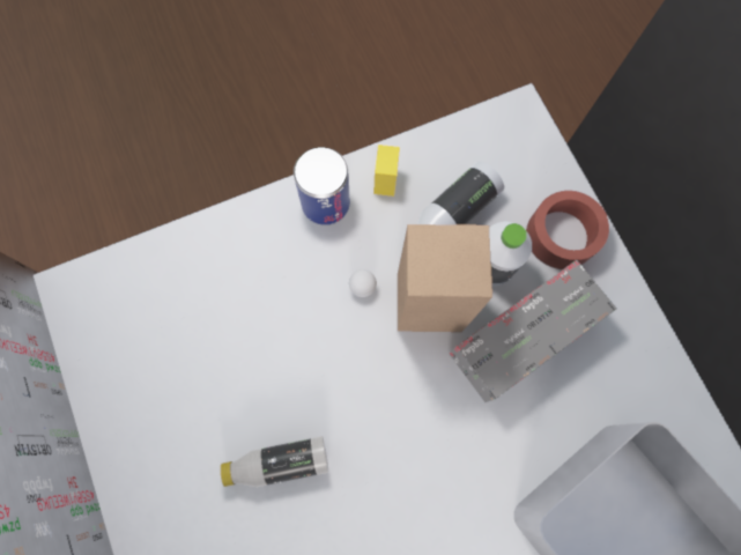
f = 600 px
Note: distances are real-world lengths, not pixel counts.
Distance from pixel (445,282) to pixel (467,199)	23.0 centimetres
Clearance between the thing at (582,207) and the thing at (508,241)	2.8 centimetres
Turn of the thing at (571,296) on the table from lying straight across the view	35 degrees
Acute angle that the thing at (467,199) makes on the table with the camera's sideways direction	44 degrees
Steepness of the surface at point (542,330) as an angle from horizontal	0 degrees
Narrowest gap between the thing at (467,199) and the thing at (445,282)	2.1 centimetres
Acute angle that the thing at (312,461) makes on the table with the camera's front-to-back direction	76 degrees
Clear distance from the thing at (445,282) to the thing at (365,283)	3.0 centimetres
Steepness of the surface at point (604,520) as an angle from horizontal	0 degrees
